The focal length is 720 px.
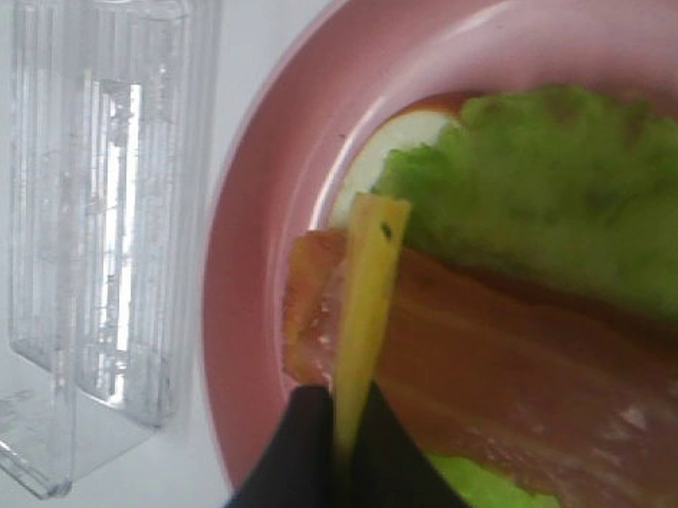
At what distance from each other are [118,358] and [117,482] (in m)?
0.058

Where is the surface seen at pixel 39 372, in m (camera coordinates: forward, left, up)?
(0.341, 0.142, -0.056)

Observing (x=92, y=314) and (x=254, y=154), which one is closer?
(x=254, y=154)

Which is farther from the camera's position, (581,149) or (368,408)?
(581,149)

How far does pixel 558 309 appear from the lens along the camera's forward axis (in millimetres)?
149

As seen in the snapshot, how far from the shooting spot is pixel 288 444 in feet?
0.313

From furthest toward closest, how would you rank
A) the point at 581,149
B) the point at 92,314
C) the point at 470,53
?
1. the point at 92,314
2. the point at 470,53
3. the point at 581,149

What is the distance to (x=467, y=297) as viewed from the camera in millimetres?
160

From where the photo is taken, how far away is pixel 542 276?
0.153 m

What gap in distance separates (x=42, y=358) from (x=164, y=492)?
3.84 inches

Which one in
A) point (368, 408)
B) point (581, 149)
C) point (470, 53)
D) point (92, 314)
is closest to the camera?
point (368, 408)

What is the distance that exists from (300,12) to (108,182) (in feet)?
0.375

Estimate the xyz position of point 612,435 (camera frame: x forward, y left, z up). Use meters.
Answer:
(0.143, -0.053, -0.036)

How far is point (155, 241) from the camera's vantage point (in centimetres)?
27.3

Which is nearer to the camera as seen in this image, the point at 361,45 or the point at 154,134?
the point at 361,45

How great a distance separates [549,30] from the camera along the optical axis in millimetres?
165

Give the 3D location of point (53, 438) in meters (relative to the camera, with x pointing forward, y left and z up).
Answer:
(0.289, 0.115, -0.074)

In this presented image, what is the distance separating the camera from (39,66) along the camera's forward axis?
1.032 ft

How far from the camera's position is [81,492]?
13.12 inches

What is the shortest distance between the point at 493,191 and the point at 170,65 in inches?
5.82

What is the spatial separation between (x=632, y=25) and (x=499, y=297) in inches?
2.53

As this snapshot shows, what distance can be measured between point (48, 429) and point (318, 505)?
0.252 metres

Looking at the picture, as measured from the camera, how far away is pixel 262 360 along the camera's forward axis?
0.224 meters
